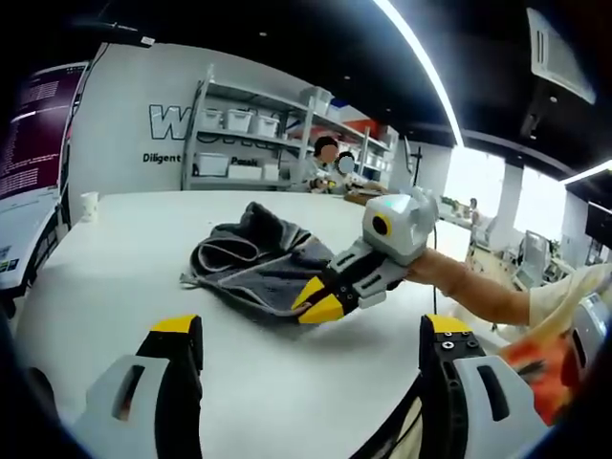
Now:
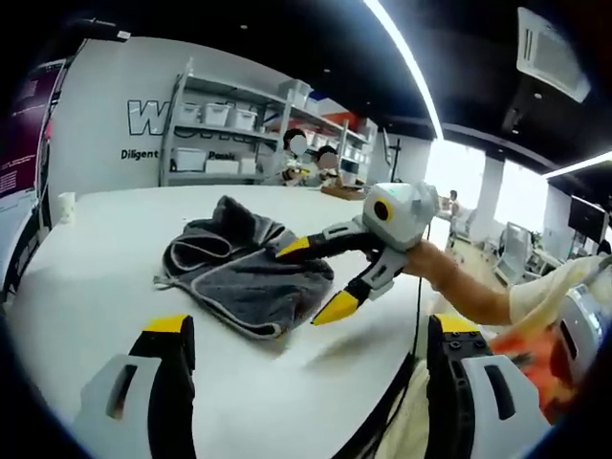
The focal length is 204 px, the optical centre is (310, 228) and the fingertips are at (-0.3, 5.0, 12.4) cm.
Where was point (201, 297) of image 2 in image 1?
[228, 298]
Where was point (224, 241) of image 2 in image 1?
[251, 245]
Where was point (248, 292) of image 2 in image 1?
[274, 294]
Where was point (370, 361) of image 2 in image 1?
[386, 368]
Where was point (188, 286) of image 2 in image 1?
[216, 286]
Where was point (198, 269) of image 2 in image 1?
[225, 271]
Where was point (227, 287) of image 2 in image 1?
[253, 289]
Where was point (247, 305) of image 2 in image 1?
[272, 306]
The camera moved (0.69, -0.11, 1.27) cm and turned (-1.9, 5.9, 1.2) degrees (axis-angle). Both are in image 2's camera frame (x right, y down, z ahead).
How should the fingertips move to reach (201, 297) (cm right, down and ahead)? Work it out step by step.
Match in image 1: (228, 298)
Lens distortion: too large to triangulate
Depth ≈ 22.1 cm
Right of the camera ≈ -13.8 cm
Down from the camera ≈ 8.8 cm
From the fingertips = (right, down, depth) − fingertips = (-13.8, 8.8, 22.1) − (-0.3, 5.0, 12.4) = (-13.5, 3.8, 9.7) cm
Between the fingers? no
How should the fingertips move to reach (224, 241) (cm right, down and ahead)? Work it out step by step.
Match in image 1: (251, 245)
Lens distortion: small
With the camera's turn undone = (251, 245) rotated by (1.9, -5.9, -1.2) degrees = (228, 240)
Shift in x = 228 − 224 = 4 px, too small to triangulate
Depth ≈ 33.3 cm
Right of the camera ≈ -15.0 cm
Down from the camera ≈ 2.2 cm
From the fingertips = (right, down, depth) − fingertips = (-15.0, 2.2, 33.3) − (-0.3, 5.0, 12.4) = (-14.7, -2.8, 20.9) cm
Between the fingers? no
